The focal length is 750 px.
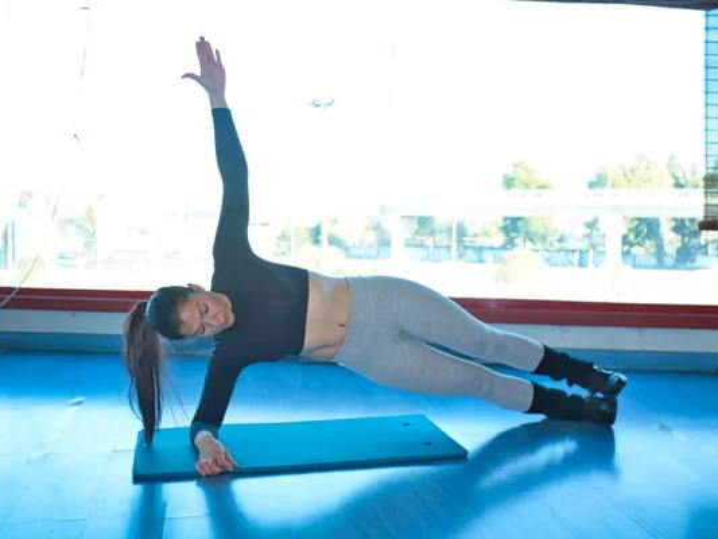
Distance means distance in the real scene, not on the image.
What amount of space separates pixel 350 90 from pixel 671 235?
2.12m

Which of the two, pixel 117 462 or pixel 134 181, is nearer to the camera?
pixel 117 462

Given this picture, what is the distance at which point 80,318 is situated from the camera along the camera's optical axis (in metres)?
4.35

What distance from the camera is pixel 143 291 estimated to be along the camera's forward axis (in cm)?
443

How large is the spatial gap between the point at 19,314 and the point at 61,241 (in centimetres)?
52

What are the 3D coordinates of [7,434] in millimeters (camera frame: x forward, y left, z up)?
(2721, 1267, -595)

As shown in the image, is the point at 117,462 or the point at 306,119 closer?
the point at 117,462

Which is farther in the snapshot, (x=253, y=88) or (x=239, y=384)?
(x=253, y=88)

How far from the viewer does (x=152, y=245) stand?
15.3 feet

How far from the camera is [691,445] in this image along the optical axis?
269 cm

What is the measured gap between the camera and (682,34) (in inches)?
173

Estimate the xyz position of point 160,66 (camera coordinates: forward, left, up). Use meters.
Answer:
(4.52, 1.19, 1.22)

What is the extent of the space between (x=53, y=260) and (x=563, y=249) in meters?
3.13

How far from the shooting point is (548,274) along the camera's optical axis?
4.57 metres

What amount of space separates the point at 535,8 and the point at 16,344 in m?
3.66

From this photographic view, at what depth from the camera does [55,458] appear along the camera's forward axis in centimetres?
245

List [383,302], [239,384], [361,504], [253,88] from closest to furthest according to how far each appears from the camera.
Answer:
[361,504] < [383,302] < [239,384] < [253,88]

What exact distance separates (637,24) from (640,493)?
3240 mm

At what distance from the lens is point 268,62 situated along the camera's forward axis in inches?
176

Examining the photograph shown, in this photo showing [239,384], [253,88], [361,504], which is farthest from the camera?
[253,88]

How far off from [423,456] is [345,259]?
2.34m

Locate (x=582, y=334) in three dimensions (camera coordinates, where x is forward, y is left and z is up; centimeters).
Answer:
(421, -126, -37)

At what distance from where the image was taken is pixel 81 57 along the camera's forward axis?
4.49 m
